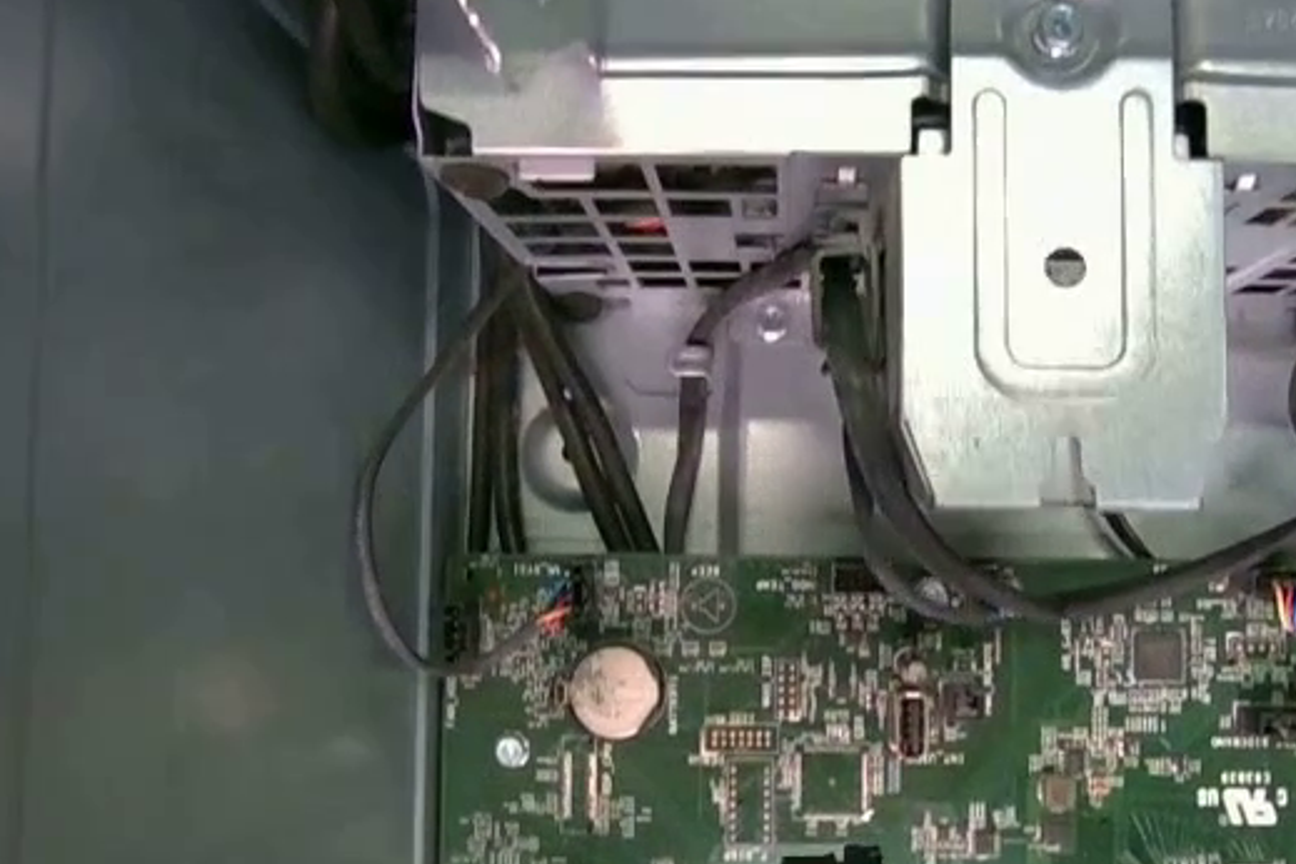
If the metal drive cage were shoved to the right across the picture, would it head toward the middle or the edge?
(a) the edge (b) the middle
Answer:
a
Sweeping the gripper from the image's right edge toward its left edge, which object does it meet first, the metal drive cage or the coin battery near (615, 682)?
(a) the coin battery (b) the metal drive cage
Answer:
b
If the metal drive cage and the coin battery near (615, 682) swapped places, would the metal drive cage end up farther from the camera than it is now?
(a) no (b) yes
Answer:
b
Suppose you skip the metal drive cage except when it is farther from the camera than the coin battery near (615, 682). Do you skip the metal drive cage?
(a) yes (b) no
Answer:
a
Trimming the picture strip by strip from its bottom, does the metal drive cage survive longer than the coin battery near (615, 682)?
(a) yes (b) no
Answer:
a
